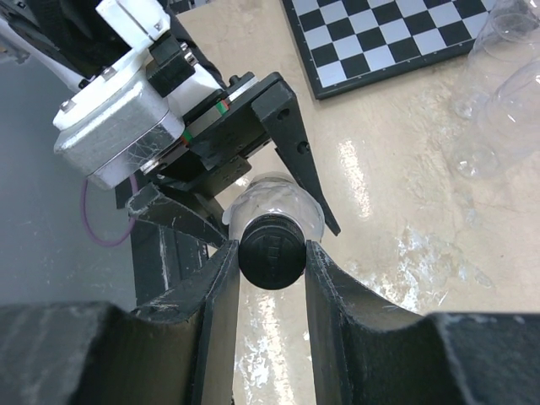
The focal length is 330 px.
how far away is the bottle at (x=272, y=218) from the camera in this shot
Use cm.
14.7
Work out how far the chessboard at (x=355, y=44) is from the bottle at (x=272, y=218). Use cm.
43.5
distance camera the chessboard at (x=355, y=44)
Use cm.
48.6
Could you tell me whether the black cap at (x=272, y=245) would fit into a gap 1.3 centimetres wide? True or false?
false
